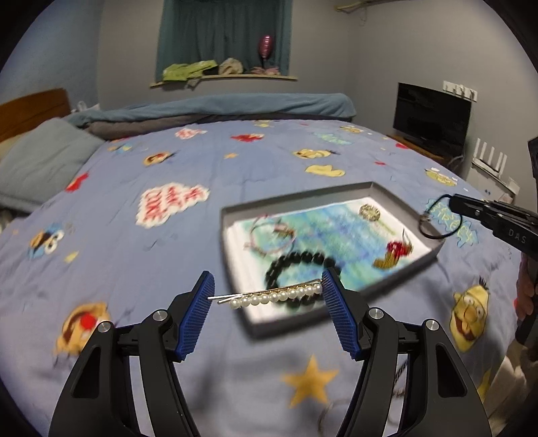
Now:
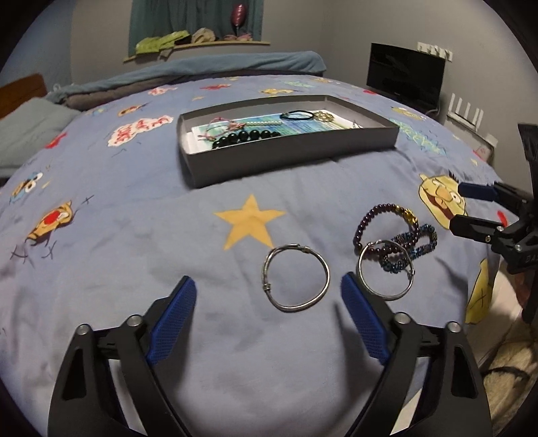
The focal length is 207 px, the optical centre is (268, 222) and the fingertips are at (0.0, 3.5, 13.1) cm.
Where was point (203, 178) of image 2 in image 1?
[265, 332]
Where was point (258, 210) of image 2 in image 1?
[318, 373]
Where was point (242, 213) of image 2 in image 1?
[304, 378]
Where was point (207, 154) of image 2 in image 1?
[274, 320]
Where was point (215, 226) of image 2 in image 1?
[281, 391]
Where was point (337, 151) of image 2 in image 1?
[388, 284]
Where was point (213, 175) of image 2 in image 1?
[274, 330]
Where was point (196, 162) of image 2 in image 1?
[261, 327]
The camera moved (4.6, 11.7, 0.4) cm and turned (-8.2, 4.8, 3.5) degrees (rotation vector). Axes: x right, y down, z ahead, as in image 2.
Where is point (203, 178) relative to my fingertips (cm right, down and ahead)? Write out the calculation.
In image 1: (265, 332)
Lens distortion: too large to triangulate
Depth by eye ≈ 17.9 cm
Right of the camera ≈ -5.9 cm
Down from the camera ≈ -4.0 cm
From the fingertips = (right, down, depth) − fingertips = (-5.9, -4.0, 17.9) − (0.0, 3.5, 13.1) = (-5.9, -7.5, 4.8) cm
If I closed now, would that point be between the fingertips? no
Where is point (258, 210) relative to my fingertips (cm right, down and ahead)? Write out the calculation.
In image 1: (318, 373)
Lens distortion: too large to triangulate
Depth by eye ≈ 16.1 cm
Right of the camera = (x − centre x) × depth / focal length = (258 − 268) × 16.1 / 207 = -0.8 cm
Down from the camera = (y − centre y) × depth / focal length = (210 − 222) × 16.1 / 207 = -0.9 cm
From the fingertips = (right, down, depth) − fingertips = (-0.8, -0.9, 16.1) − (0.0, 3.5, 13.1) = (-0.8, -4.4, 3.0) cm
If I closed now, would that point be between the fingertips? no
